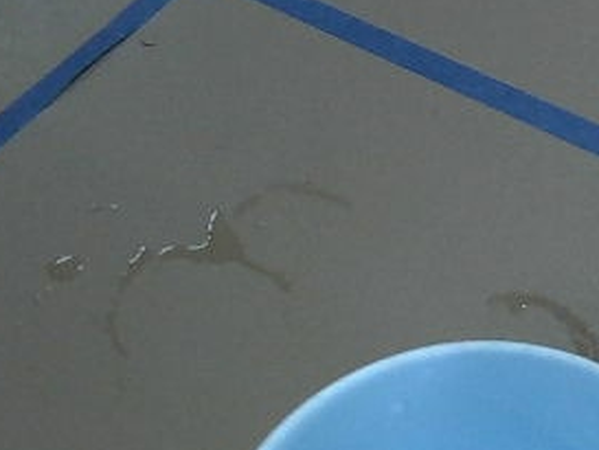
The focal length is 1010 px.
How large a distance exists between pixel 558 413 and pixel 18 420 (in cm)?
14.6

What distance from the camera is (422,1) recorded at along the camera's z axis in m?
0.321

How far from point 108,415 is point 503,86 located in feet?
0.472

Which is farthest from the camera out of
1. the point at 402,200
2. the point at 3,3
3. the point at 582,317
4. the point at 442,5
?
the point at 3,3

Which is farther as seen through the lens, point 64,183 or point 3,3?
point 3,3

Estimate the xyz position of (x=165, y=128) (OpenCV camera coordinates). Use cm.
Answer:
(-3.8, -2.7, 30.2)

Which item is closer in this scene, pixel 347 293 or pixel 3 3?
pixel 347 293

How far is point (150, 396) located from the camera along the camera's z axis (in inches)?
9.83

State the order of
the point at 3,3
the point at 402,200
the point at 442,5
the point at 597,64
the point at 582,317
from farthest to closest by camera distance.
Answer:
the point at 3,3
the point at 442,5
the point at 597,64
the point at 402,200
the point at 582,317

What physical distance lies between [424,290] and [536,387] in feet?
0.342

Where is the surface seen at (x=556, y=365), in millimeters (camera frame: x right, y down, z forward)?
(38, 21, 147)

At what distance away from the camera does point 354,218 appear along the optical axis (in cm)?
27.3

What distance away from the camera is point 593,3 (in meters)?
0.310

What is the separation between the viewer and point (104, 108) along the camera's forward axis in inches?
12.21

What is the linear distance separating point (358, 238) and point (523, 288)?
0.046 m

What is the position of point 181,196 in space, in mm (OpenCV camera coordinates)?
(-32, -7, 286)

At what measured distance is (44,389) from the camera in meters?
0.255

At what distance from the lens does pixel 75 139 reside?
0.304m

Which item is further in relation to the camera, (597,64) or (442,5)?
(442,5)

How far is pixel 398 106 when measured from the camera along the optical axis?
29.6 centimetres

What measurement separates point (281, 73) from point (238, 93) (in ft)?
0.048

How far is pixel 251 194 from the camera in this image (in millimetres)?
283
